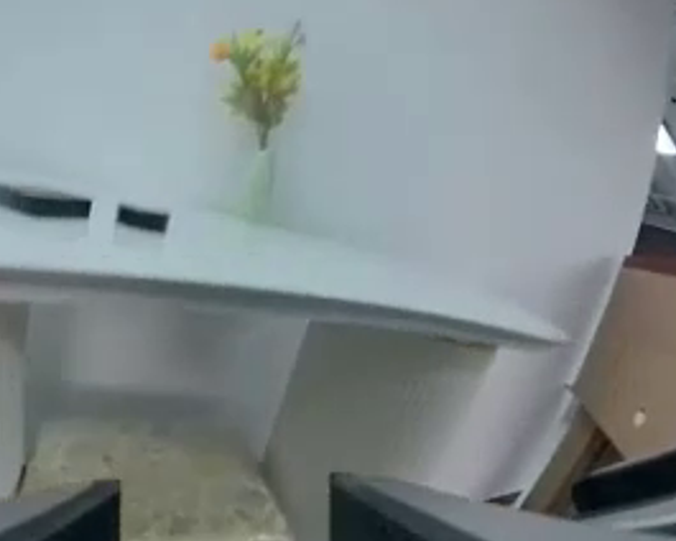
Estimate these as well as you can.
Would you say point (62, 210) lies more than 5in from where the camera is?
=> yes
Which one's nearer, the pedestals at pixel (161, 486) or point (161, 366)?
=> The pedestals at pixel (161, 486).
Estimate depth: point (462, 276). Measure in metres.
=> 1.119m.
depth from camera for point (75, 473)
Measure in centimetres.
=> It's roughly 37.3cm from the lens.
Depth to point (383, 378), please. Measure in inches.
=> I'd say 18.5in.
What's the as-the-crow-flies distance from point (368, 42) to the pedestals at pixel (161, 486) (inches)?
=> My estimate is 35.4in.
